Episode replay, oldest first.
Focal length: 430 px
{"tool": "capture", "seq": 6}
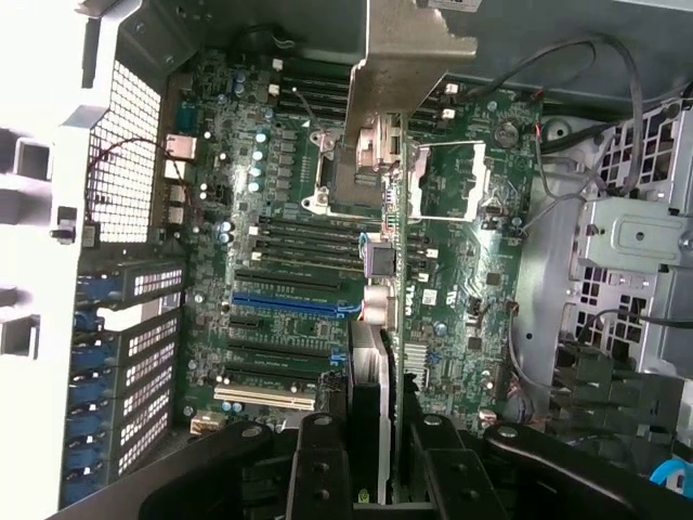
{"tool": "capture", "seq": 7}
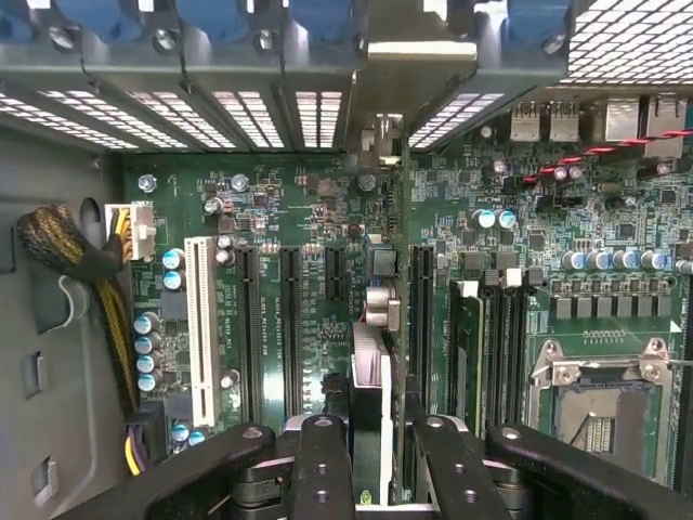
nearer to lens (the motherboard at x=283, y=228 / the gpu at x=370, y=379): the gpu
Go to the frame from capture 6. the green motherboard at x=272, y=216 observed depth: 36.5 cm
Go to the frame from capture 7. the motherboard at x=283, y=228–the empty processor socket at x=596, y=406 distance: 18.2 cm
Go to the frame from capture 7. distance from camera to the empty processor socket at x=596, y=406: 21.6 cm
